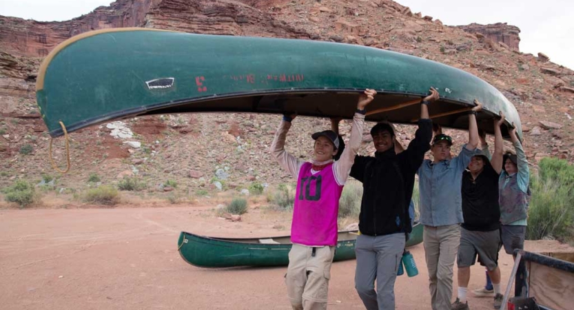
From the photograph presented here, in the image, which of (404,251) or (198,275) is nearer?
(404,251)

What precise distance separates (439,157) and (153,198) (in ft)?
57.4

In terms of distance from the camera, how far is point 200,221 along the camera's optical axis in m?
13.3

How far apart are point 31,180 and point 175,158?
8.47 metres

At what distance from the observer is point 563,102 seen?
33.8 metres

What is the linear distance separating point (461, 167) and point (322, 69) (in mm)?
1727

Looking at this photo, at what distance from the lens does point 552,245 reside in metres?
8.77

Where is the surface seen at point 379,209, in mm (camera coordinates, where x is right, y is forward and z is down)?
(762, 3539, 447)

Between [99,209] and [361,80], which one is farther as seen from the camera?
[99,209]

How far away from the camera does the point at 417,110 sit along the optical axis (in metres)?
4.95

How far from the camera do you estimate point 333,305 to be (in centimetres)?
531

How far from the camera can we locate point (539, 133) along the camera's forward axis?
27875 mm

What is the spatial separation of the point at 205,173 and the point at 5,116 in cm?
1709

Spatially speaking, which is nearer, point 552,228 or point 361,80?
point 361,80

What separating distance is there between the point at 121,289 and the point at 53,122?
3.92 meters

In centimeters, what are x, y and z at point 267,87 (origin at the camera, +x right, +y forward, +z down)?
(-16, 351, -56)

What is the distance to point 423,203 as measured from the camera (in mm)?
4301

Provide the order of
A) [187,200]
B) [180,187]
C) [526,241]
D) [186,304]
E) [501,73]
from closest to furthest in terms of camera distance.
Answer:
[186,304]
[526,241]
[187,200]
[180,187]
[501,73]

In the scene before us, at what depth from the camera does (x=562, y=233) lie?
366 inches

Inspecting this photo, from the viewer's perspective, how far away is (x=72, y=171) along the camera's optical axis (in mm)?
27719

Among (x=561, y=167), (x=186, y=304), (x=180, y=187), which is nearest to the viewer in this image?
(x=186, y=304)

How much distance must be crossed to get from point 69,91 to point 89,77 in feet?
0.61

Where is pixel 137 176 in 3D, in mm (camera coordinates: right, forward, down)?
(-9140, 26203, 1285)
